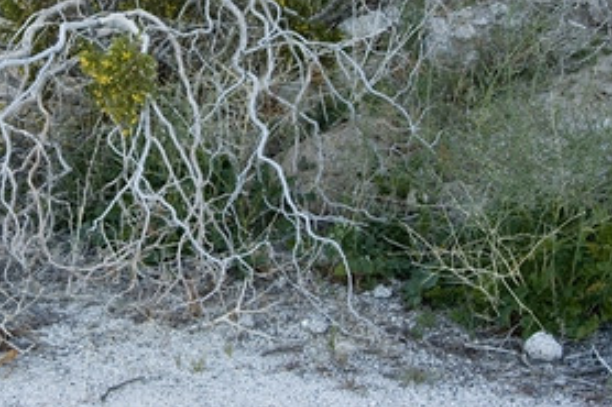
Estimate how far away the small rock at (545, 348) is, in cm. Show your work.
Endpoints: (522, 347), (562, 347)
True span ≈ 13.1 cm
Span in pixels = 562 − 522 = 40 px
Focal length ≈ 1090 px
Distance from the camera = focal length × true span / span in pixels = 1090 × 13.1 / 40 = 357.0 cm
